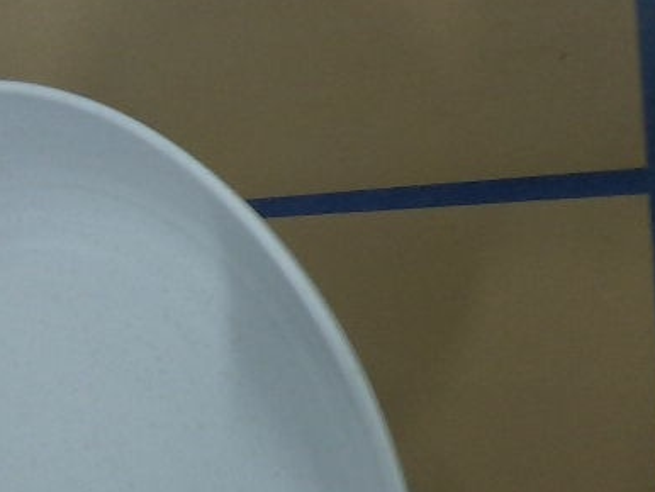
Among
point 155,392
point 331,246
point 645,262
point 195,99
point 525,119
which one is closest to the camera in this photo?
point 155,392

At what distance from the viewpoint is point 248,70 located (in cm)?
38.1

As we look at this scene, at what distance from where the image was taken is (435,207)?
33.6cm

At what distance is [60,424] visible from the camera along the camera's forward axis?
18.9 centimetres

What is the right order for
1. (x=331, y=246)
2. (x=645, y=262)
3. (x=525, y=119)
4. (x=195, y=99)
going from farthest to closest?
(x=195, y=99) → (x=331, y=246) → (x=525, y=119) → (x=645, y=262)

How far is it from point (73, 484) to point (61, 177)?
7.2 centimetres

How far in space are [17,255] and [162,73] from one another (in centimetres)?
23.6

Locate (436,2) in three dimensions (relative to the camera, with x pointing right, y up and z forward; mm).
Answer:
(47, 105, 333)

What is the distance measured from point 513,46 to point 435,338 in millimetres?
127

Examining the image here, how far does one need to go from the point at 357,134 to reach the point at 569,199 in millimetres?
99

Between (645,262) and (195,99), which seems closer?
(645,262)

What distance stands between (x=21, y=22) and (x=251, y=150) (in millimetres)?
183

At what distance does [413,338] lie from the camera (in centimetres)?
34.1

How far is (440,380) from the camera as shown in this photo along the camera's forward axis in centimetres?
33.5

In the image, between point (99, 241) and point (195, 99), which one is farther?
point (195, 99)

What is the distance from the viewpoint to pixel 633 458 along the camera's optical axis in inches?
11.68

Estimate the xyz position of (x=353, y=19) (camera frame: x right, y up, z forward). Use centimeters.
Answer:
(1.2, 10.3, 35.3)

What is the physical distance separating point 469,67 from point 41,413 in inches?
8.61

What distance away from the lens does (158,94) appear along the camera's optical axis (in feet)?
1.338

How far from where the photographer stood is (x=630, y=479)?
29.8cm

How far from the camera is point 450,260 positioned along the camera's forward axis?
1.088ft

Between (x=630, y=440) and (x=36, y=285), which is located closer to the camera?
(x=36, y=285)

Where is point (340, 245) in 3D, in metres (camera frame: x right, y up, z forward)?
(0.006, 0.000, 0.357)
